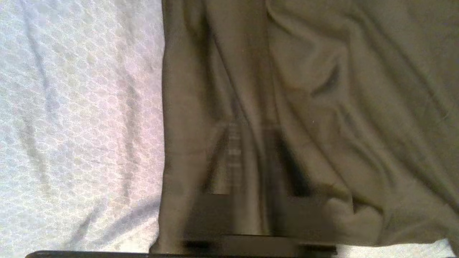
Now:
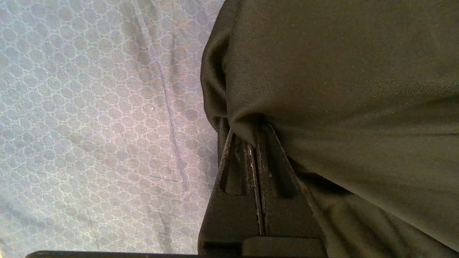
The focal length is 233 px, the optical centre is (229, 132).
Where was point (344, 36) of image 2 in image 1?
out of view
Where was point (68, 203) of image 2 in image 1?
out of view
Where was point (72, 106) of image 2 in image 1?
out of view
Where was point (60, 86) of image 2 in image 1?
out of view
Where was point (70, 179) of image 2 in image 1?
out of view
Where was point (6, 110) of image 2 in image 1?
out of view
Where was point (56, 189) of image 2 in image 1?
out of view
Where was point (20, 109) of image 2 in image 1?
out of view
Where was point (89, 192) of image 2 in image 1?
out of view
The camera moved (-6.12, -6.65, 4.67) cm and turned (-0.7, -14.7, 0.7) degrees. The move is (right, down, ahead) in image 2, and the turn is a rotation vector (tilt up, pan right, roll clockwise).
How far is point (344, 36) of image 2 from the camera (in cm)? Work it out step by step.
In image 1: out of view, so can't triangulate
Depth by eye ≈ 11.3 cm
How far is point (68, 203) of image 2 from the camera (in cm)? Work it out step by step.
In image 1: out of view, so can't triangulate
Depth by eye ≈ 14.8 cm
